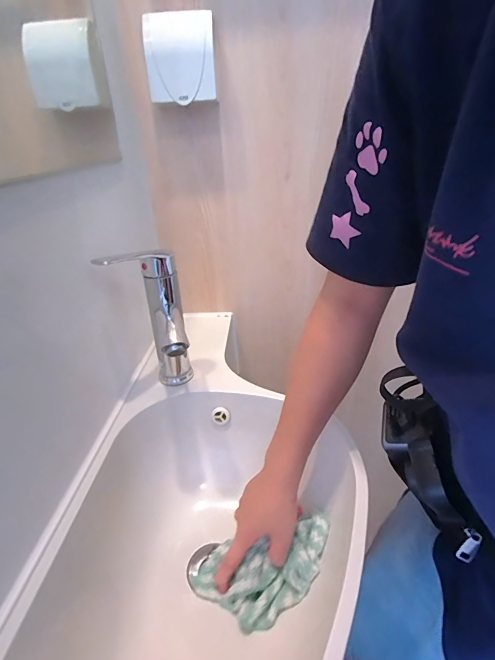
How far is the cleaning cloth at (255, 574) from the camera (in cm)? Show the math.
Edges: (219, 606), (322, 514)
True size ≈ 15.3 cm
Size in pixels = √((322 - 219)² + (606 - 514)²) = 138 px
Focal length ≈ 360 px
Distance = focal length · true size / size in pixels = 360 · 15.3 / 138 = 39.9 cm
